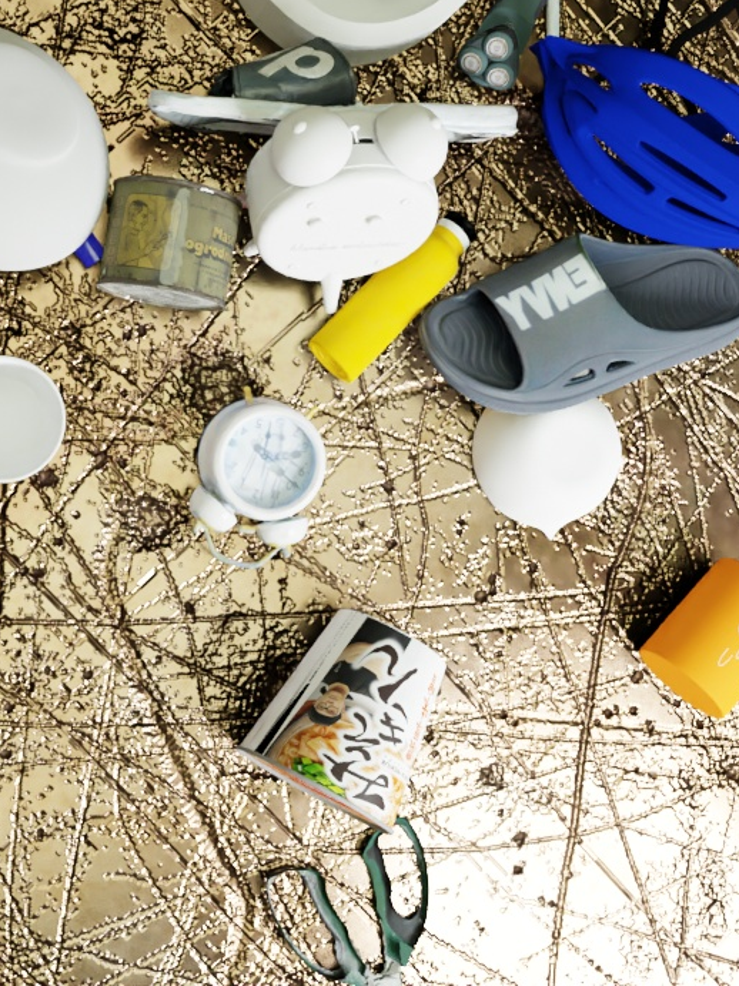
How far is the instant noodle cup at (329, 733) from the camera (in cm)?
92.1
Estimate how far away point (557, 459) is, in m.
0.950
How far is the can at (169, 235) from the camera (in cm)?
89.2
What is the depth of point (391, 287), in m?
0.928
